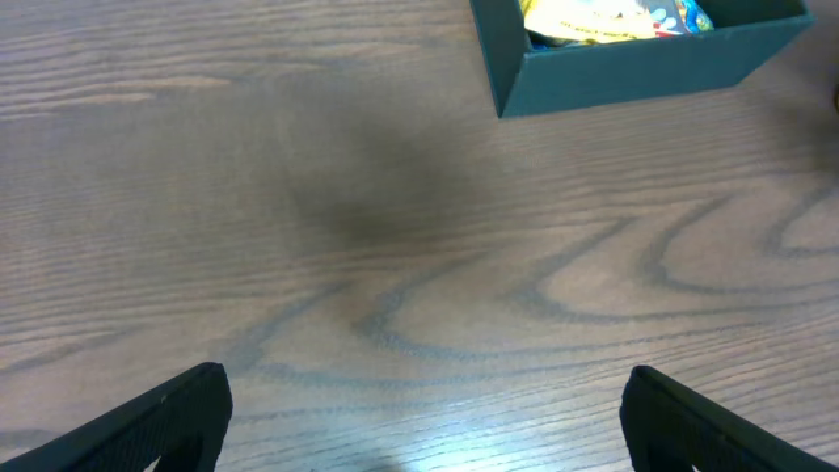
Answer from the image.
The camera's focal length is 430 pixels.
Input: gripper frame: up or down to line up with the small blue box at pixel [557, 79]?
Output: up
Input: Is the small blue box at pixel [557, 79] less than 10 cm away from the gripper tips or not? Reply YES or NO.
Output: NO
